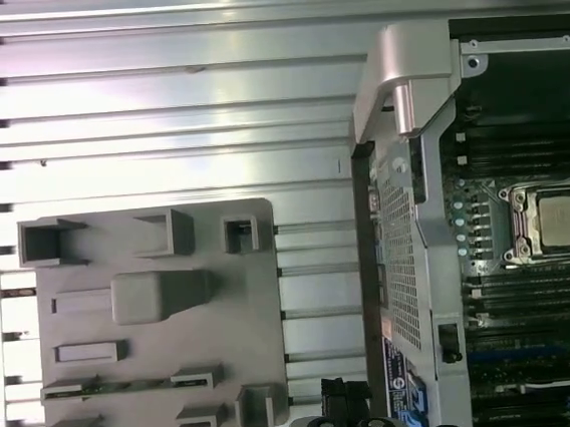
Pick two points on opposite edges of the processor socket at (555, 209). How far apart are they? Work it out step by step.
True size ≈ 7.2 cm
Edge pixels: (553, 181), (560, 261)
Size in the image = sqrt((560 - 553)^2 + (261 - 181)^2) = 80 px
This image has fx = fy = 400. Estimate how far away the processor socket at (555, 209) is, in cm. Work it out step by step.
Depth = focal length * true size / size in the image = 400 * 7.2 / 80 = 36.0 cm
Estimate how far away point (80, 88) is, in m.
0.372
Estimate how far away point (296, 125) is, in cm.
37.4
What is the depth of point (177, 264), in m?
0.359
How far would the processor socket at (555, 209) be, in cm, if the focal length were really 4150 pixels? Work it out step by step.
Depth = focal length * true size / size in the image = 4150 * 7.2 / 80 = 373.5 cm
